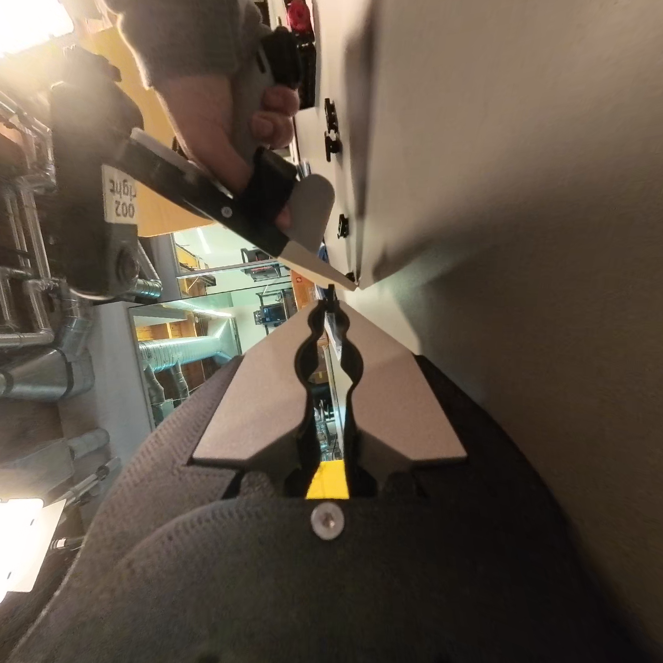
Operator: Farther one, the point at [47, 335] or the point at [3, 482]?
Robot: Depth comparison of the point at [47, 335] and the point at [3, 482]: the farther is the point at [47, 335].
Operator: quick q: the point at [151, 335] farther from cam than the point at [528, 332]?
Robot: Yes.
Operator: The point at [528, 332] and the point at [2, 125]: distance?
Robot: The segment joining the point at [528, 332] and the point at [2, 125] has a length of 402 centimeters.
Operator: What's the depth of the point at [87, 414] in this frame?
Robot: Seen from the camera, the point at [87, 414] lies at a depth of 264 centimeters.
